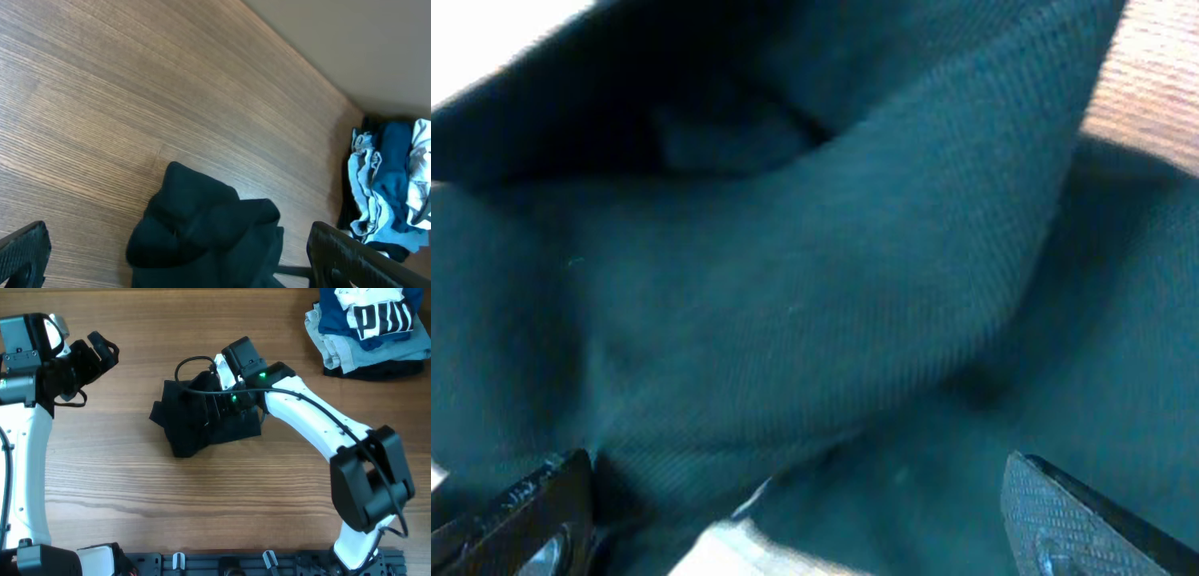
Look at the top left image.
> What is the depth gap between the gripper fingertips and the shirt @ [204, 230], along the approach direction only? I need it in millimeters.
~196 mm
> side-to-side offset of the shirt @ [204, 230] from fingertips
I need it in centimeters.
3.2 cm to the right
